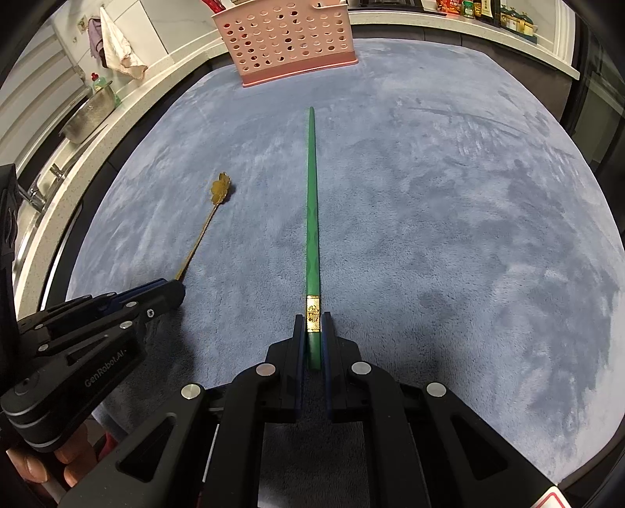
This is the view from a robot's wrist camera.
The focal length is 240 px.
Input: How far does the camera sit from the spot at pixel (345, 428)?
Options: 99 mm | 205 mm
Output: 99 mm
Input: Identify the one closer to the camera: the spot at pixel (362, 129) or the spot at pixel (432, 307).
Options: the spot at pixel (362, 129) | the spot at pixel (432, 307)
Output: the spot at pixel (432, 307)
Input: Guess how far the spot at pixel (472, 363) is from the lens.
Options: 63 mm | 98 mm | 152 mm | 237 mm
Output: 98 mm
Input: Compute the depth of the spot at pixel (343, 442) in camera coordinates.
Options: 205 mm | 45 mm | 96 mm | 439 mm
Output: 96 mm
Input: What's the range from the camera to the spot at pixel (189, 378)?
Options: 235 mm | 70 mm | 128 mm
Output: 128 mm
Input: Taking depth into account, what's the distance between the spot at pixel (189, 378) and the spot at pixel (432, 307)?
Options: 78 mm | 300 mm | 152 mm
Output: 152 mm
